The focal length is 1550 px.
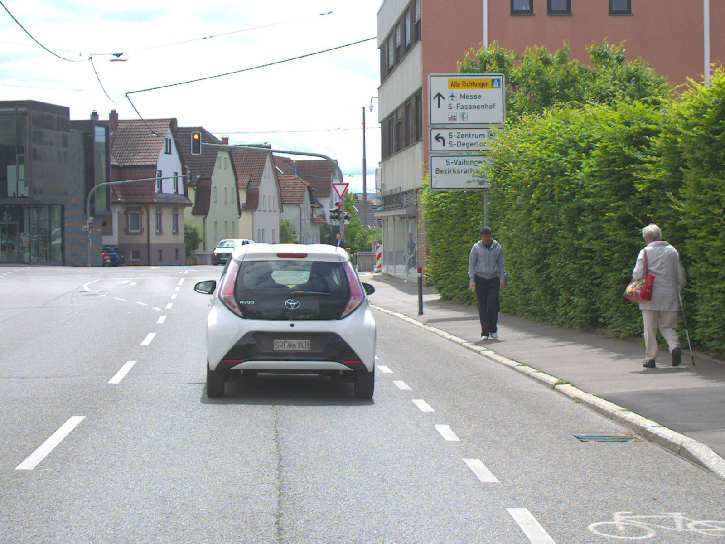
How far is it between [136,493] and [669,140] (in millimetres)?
12217

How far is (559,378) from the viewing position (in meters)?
17.0

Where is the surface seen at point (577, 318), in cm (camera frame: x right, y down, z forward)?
(332, 71, 2400)

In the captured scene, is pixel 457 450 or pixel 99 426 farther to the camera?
pixel 99 426

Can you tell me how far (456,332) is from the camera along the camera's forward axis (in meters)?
25.5

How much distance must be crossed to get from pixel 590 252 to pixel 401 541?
50.1 feet

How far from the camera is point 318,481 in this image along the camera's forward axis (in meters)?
9.90

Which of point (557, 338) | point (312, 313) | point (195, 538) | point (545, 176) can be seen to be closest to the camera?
point (195, 538)

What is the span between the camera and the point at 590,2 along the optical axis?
1854 inches

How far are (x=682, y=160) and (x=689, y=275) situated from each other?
1992 millimetres

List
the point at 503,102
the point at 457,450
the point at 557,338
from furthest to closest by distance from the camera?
1. the point at 503,102
2. the point at 557,338
3. the point at 457,450

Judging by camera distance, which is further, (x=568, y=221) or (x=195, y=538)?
(x=568, y=221)

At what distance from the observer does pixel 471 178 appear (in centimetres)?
3027

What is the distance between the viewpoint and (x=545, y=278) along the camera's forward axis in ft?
84.2

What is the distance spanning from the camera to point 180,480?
977 cm

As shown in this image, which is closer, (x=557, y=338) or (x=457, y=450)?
(x=457, y=450)

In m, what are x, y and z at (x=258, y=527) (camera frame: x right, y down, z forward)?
(-0.56, 1.36, 8.32)

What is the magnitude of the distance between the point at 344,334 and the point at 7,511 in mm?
5692

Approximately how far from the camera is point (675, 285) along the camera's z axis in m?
16.9

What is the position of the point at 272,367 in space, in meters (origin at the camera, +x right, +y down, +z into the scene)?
(-0.81, 0.85, 13.98)

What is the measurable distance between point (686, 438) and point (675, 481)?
168 cm

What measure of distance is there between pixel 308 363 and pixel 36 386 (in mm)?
3582

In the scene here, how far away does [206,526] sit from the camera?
8276mm
